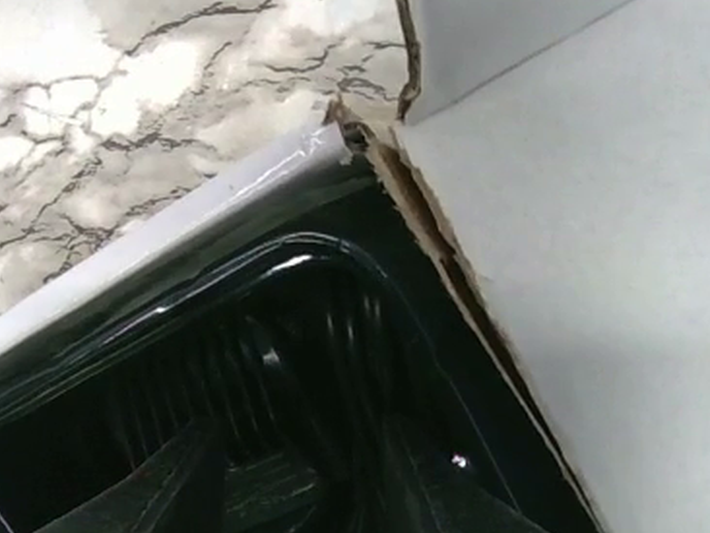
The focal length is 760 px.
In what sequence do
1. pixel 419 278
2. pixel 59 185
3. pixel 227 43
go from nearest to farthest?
1. pixel 419 278
2. pixel 227 43
3. pixel 59 185

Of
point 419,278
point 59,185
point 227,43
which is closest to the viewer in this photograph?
point 419,278

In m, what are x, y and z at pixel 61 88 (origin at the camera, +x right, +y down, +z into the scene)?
(-0.070, -0.042, 0.182)

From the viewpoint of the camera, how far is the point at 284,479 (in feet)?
0.512

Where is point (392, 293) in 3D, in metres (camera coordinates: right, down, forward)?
(0.007, 0.005, 0.137)

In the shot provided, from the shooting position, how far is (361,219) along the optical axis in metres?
0.135

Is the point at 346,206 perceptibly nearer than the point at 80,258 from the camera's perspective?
Yes

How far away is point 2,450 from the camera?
5.84 inches

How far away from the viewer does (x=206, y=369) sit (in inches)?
5.92

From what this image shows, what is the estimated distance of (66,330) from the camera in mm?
149

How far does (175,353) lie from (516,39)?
3.53 inches

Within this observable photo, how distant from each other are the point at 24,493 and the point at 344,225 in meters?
0.085

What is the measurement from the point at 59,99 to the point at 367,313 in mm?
97

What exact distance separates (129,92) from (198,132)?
0.020 meters

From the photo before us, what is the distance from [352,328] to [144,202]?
0.222 ft

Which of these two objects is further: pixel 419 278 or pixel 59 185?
pixel 59 185

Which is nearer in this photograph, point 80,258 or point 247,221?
point 247,221

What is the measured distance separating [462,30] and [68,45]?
9.1cm

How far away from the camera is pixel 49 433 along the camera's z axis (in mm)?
154

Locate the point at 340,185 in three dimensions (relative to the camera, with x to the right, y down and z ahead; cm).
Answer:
(-0.3, -1.4, 13.4)

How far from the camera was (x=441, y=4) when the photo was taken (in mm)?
151

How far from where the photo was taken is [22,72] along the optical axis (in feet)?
0.604

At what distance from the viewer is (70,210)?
18.8 centimetres
